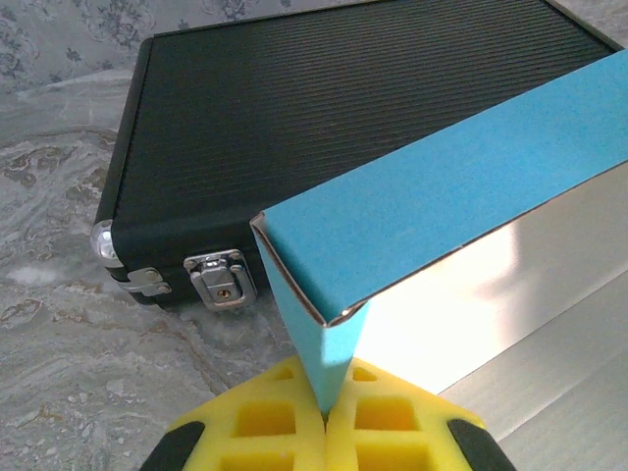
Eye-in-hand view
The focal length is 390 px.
What's the as-the-crow-flies distance from the paper box at (442, 196) to the case at (324, 108), in mm?
around 151 mm
Could you estimate how far the case at (324, 108) is from the camera, in mm?
around 207 mm
Has the paper box at (442, 196) got more than 200 mm of space between it and the camera? Write 1 for yes and 0 for no.
0
Please tell me whether the surface at (440, 153) or the surface at (78, 330) is farther from the camera.
the surface at (78, 330)
Estimate depth: the surface at (124, 443). I need it in mm.
around 172 mm
Which is the far one, the surface at (262, 34) or the surface at (271, 255)?
the surface at (262, 34)
The surface at (474, 78) — depth, in mm?
around 211 mm
